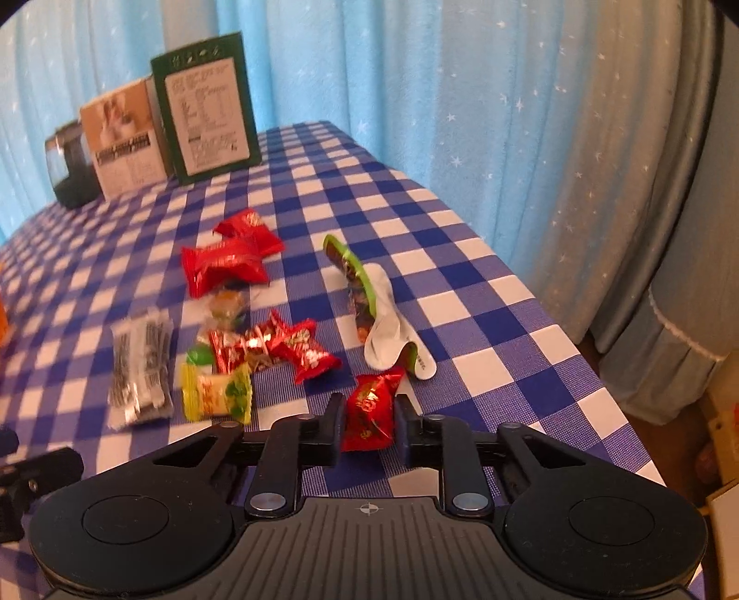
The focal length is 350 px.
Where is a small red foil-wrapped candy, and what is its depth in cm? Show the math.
Location: (370, 419)
Opposite edges: (365, 450), (377, 374)
Apparent size = √((377 − 365)² + (450 − 374)²) = 77 px
Real size ≈ 3.1 cm
Depth = focal length × real size ÷ apparent size = 350 × 3.1 ÷ 77 = 14.1 cm
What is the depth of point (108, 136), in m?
0.380
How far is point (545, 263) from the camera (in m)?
1.038
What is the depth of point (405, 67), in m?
0.594
